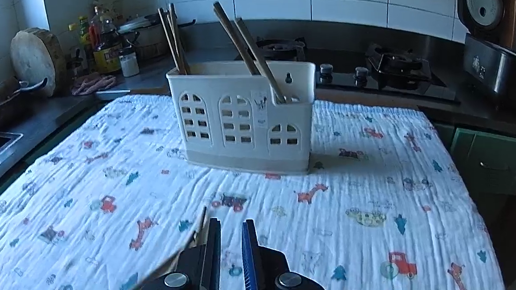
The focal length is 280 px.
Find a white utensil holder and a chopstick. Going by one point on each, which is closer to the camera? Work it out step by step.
White utensil holder: at (234, 126), depth ≈ 36.1 cm
Chopstick: at (251, 67), depth ≈ 31.0 cm
Depths: 31.0 < 36.1
Closer: chopstick
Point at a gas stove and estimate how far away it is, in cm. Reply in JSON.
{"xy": [398, 71], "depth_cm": 73.8}
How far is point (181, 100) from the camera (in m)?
0.369
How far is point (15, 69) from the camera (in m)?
0.891
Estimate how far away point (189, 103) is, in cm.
36.7
